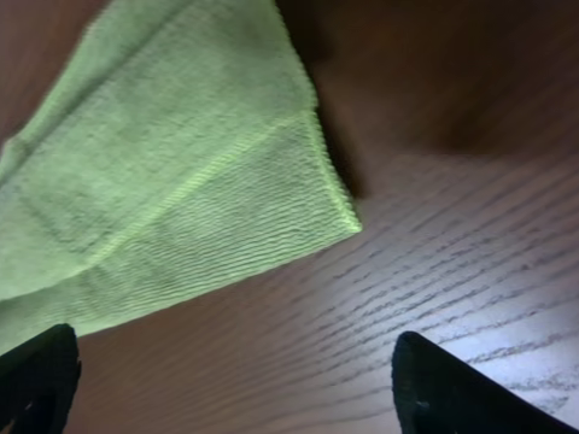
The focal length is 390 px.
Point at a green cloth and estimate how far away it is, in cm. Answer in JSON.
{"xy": [159, 192], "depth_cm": 18.1}
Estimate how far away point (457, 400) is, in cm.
6.8
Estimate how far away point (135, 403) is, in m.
0.261
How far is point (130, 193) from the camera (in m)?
0.187
